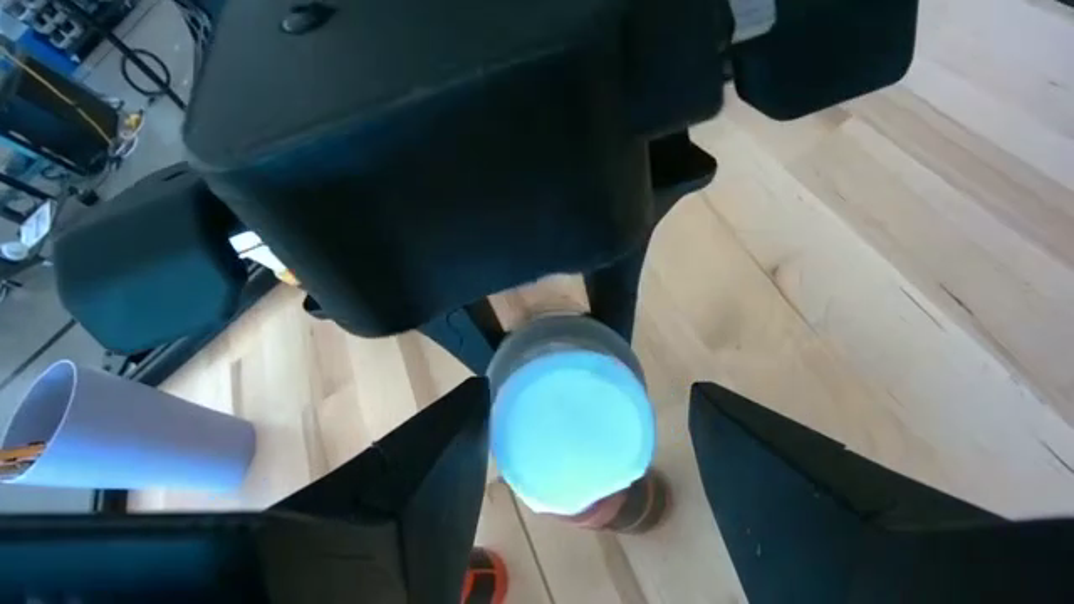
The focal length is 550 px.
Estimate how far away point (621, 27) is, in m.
0.05
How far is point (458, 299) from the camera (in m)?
0.07
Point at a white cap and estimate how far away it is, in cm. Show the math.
Location: (573, 410)
Edge pixels: (497, 465), (644, 392)
Apparent size = √((644 - 497)² + (465 - 392)²) = 164 px
Physical size ≈ 2.6 cm
Distance = focal length · physical size / apparent size = 550 · 2.6 / 164 = 8.7 cm
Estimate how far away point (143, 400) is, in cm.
35.8
